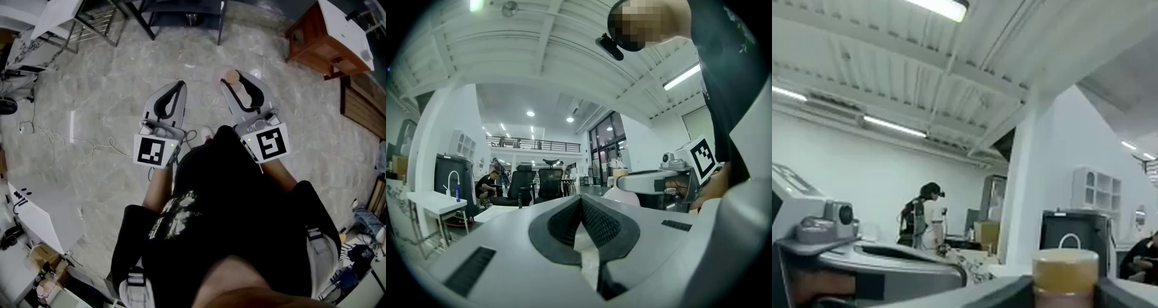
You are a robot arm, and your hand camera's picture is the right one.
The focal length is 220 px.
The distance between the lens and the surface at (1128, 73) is 516 centimetres.
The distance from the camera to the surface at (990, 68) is 268 centimetres.
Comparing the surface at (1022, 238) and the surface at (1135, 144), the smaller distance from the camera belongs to the surface at (1022, 238).
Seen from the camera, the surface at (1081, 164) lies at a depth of 337 centimetres.
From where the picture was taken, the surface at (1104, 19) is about 142 centimetres away.
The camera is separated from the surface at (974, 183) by 556 centimetres.
